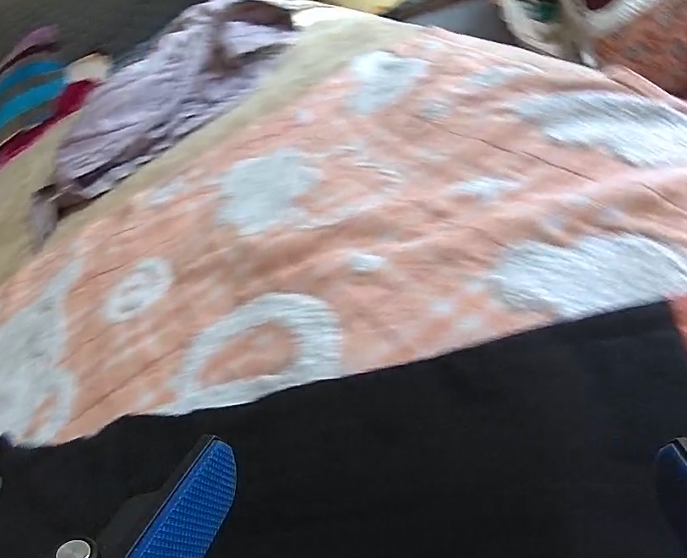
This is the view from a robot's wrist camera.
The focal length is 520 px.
Question: If I drew a straight line from pixel (309, 285) to pixel (600, 1), how long would it be? (Unit: centimeters) No need to be exact. Digits only.
Answer: 120

Question: what depth is pixel (512, 99) at
(Unit: centimeters) No need to be exact. Digits only.
Answer: 39

Question: Tell me the distance from the viewpoint to pixel (119, 172). (Unit: centimeters) No need to be exact. Digits only.
Answer: 65

Question: What distance is there between pixel (685, 187) and pixel (404, 533)? (Unit: centimeters) No need to be exact. Digits only.
Answer: 24

Question: Identify whichever of pixel (404, 533) and pixel (600, 1) lies farther from the camera.
Answer: pixel (600, 1)

Question: Pixel (309, 285) — depth? (Unit: centimeters) No need to be exact. Digits only.
Answer: 31

Question: What's the distance to pixel (631, 531) from the camera position? (Unit: centimeters) No need to be exact. Digits only.
Answer: 13

